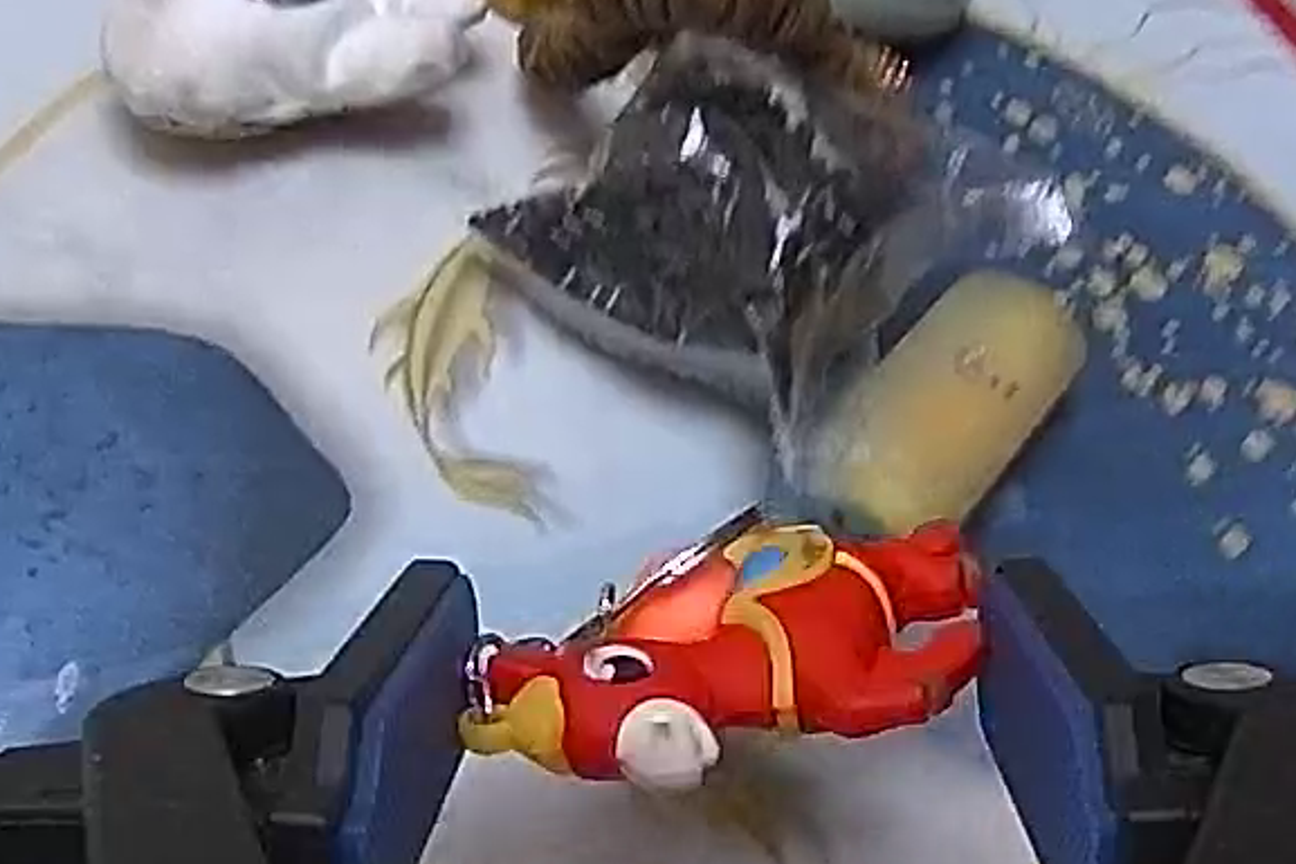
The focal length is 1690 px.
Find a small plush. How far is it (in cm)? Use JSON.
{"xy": [263, 14], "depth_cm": 24.5}
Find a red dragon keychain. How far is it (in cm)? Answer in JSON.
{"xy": [773, 622], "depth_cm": 14.8}
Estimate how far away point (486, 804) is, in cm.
19.2
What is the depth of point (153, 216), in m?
0.245
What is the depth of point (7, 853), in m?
0.091
